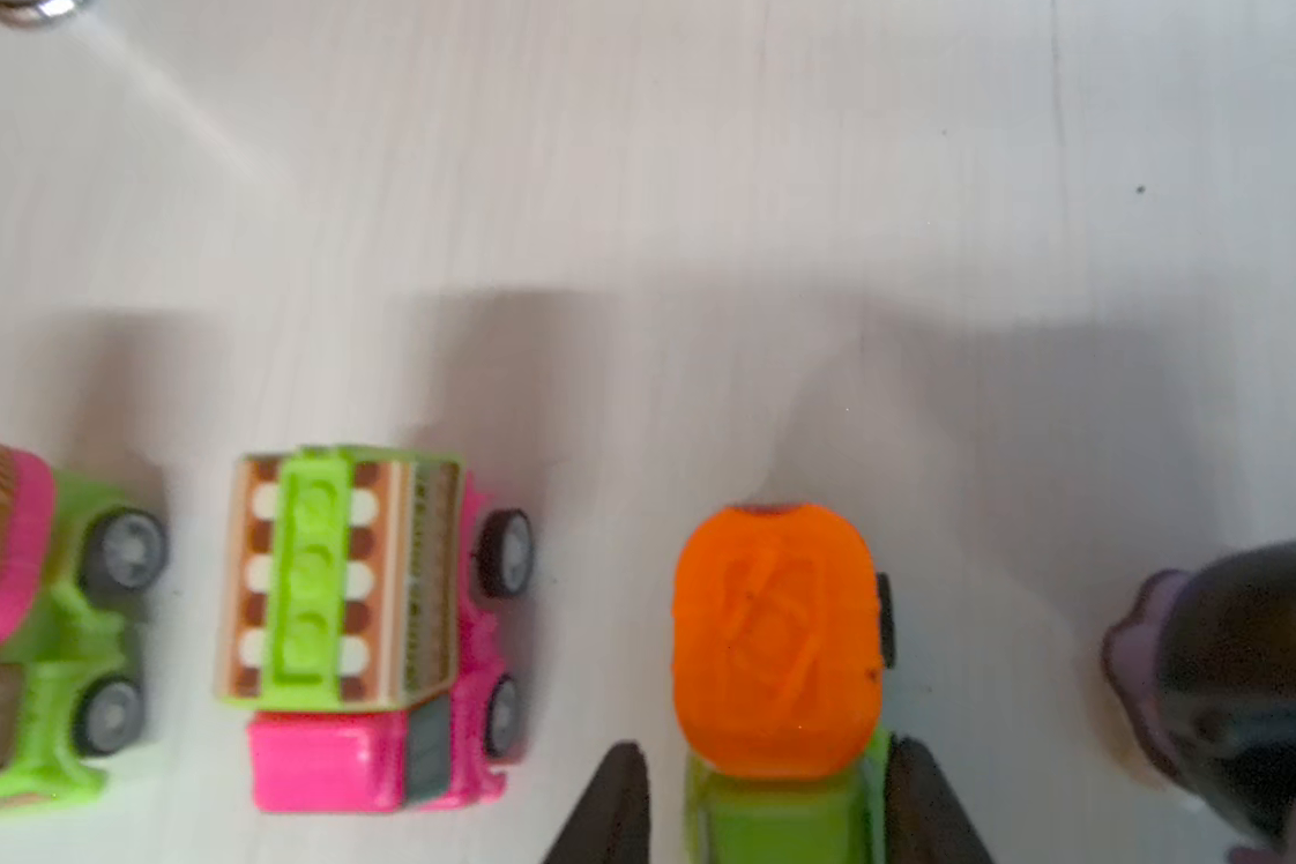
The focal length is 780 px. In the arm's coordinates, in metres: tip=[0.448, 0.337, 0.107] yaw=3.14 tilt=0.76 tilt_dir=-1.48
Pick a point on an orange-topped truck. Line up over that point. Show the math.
Orange-topped truck: pixel (779, 637)
Going straight down, the gripper lands at: (771, 786)
Error right in the image ≈ 0.002 m
Error up in the image ≈ 0.016 m
Image right, in the arm's axes = (cos(yaw), sin(yaw)) = (cos(3.14), sin(3.14)) = (-1.000, 0.002)
Image up, in the arm's axes = (-sin(yaw), cos(yaw)) = (-0.002, -1.000)
Move = error right · image right + error up · image up = 0.002 · (-1.000, 0.002) + 0.016 · (-0.002, -1.000) = (-0.002, -0.016) m
Goal = tip + move = (0.448, 0.337) + (-0.002, -0.016) = (0.446, 0.321) m
Distance to move = √((-0.002)² + (-0.016)²) = 0.016 m
Lined up before the move (within 0.02 m)? 0.016 < 0.02, so yes
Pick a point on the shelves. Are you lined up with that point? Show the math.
Shelves: pixel (883, 146)
Going straight down, the gripper lands at: (771, 786)
Error right in the image ≈ 0.018 m
Error up in the image ≈ 0.094 m
Image right, in the arm's axes = (cos(yaw), sin(yaw)) = (cos(3.14), sin(3.14)) = (-1.000, 0.002)
Image up, in the arm's axes = (-sin(yaw), cos(yaw)) = (-0.002, -1.000)
Move = error right · image right + error up · image up = 0.018 · (-1.000, 0.002) + 0.094 · (-0.002, -1.000) = (-0.018, -0.094) m
Goal = tip + move = (0.448, 0.337) + (-0.018, -0.094) = (0.430, 0.243) m
Distance to move = √((-0.018)² + (-0.094)²) = 0.096 m
Lined up (within 0.02 m)? 0.096 ≥ 0.02, so no
